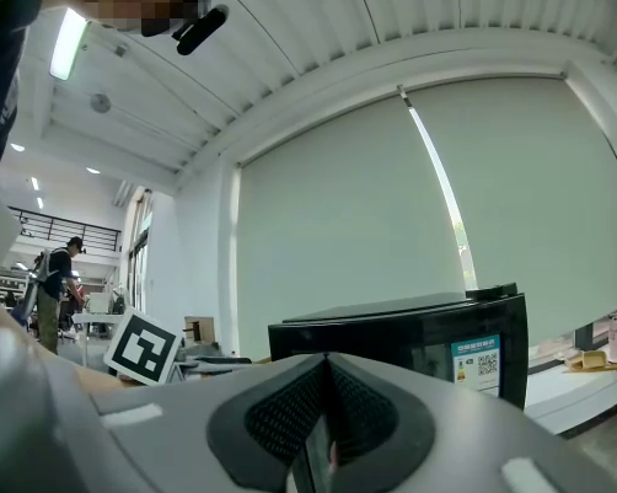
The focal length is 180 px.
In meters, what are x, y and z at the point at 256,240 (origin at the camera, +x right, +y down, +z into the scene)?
(-0.433, -0.054, 1.534)

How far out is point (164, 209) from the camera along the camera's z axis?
2450mm

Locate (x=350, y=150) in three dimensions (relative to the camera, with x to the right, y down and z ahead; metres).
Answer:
(0.291, -0.694, 1.251)

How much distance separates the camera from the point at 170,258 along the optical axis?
6.605 feet

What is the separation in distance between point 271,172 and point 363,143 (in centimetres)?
81.5

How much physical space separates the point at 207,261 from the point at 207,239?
8.04 inches

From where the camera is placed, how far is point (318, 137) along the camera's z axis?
1.42m

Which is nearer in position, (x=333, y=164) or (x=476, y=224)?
(x=476, y=224)

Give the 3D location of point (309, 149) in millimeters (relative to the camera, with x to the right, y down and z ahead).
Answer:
(-6, -789, 1445)

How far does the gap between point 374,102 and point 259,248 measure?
1474mm

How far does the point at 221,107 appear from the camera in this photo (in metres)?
1.47

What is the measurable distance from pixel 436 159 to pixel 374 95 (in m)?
0.73

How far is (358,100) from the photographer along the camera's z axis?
4.043 feet

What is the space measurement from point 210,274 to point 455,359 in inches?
65.40

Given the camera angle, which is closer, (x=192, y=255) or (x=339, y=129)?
(x=339, y=129)

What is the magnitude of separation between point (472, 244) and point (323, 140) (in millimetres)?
1266

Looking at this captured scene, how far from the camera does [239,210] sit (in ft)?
5.67

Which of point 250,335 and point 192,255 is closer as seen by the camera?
point 250,335

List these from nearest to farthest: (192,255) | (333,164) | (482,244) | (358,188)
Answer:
(482,244) < (358,188) < (333,164) < (192,255)

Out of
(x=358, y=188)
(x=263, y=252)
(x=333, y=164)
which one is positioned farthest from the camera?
(x=263, y=252)

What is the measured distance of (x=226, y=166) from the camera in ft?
5.74

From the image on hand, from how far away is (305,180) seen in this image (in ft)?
4.59

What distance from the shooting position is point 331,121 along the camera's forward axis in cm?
139.5
